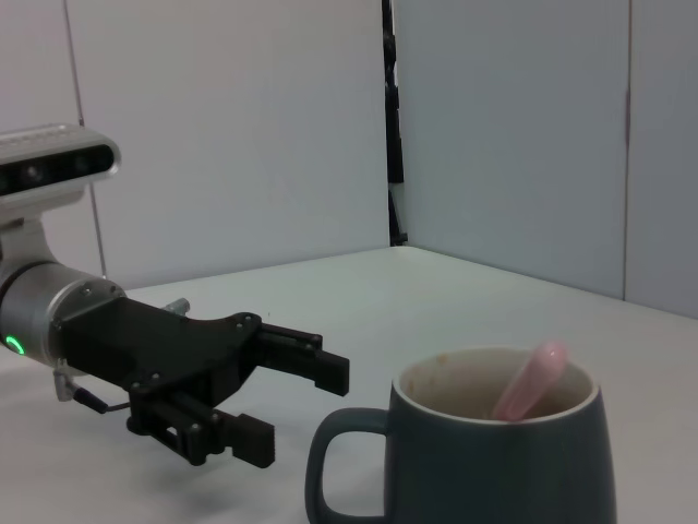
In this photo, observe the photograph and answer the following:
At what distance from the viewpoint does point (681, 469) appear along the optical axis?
1.153 ft

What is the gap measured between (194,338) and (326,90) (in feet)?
2.011

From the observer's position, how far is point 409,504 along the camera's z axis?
0.832 feet

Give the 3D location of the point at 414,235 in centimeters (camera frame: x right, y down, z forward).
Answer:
(8.7, -4.2, 97.4)

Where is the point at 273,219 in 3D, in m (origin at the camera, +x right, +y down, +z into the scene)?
(-0.112, -0.059, 0.888)

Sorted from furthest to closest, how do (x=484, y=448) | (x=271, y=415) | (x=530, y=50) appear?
(x=530, y=50)
(x=271, y=415)
(x=484, y=448)

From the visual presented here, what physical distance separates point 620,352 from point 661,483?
196 millimetres

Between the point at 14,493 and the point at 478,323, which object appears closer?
the point at 14,493

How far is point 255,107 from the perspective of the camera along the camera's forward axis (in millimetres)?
843

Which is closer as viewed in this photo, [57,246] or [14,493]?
[14,493]

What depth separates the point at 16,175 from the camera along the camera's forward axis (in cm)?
33.5

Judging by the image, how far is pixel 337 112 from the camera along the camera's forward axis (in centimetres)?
90.1

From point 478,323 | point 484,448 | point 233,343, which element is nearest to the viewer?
point 484,448

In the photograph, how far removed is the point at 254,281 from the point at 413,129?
31.5 cm

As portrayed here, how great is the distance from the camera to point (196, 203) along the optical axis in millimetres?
833

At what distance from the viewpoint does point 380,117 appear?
0.935 metres

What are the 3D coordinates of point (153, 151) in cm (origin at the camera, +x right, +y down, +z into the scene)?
(-24.3, -13.4, 79.4)

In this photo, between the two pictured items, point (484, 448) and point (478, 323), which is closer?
point (484, 448)

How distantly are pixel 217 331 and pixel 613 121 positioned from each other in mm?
456

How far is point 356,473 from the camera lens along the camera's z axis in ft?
1.187

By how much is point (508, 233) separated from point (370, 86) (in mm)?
295

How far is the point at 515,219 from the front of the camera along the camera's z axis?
77.3 centimetres
